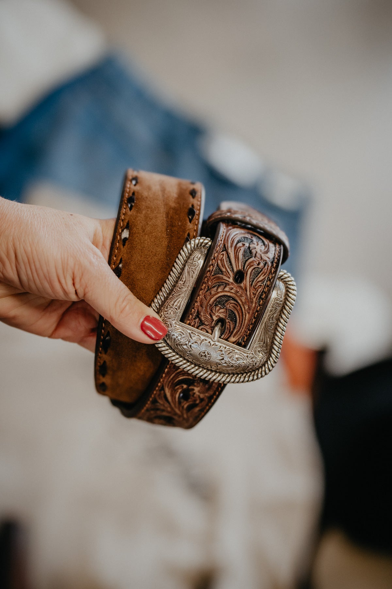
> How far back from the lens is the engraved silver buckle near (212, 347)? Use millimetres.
Depth: 193 millimetres.
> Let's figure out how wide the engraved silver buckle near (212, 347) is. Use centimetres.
Around 7 centimetres, I'd say.
